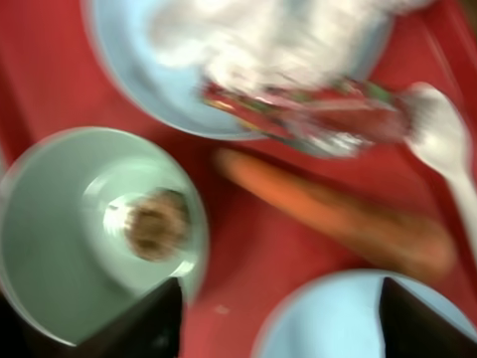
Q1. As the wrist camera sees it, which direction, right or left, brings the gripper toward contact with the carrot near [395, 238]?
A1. right

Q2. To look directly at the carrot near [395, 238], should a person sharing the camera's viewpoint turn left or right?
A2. right

